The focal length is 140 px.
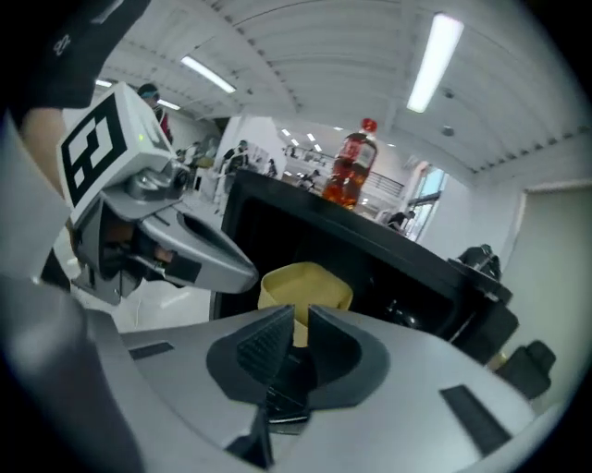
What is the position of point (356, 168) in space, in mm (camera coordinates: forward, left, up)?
(194, -90, 103)

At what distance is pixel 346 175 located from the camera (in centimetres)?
20.2

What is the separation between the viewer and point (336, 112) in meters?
2.063

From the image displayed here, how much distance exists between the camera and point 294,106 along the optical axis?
7.396 feet

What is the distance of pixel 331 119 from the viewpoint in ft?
7.144

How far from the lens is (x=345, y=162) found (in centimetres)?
19.8

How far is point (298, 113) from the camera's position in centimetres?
241.2

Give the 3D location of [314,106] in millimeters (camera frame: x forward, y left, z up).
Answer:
(2135, -307, 2512)

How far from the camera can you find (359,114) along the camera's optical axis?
183.7 cm

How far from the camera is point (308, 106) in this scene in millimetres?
2211

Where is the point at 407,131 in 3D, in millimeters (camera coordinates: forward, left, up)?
(1642, -1818, 1737)

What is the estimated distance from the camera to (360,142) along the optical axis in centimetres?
18.2
